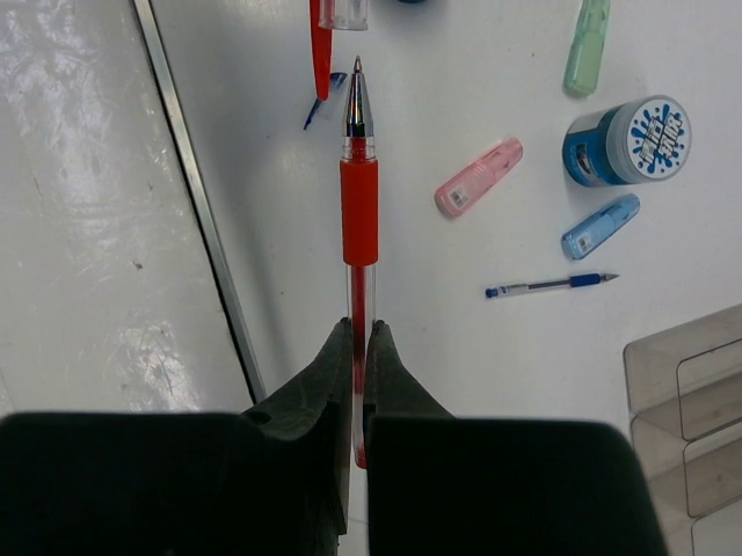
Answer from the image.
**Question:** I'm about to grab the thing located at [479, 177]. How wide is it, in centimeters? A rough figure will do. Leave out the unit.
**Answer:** 3

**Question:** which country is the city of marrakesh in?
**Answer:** morocco

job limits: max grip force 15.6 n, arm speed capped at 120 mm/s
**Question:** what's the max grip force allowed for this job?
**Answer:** 15.6 n

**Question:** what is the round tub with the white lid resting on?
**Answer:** the white tabletop

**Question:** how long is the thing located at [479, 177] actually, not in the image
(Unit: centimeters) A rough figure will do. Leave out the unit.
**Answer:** 9

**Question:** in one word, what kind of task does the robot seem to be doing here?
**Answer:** sorting

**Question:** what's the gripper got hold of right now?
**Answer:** a clear pen with a red grip

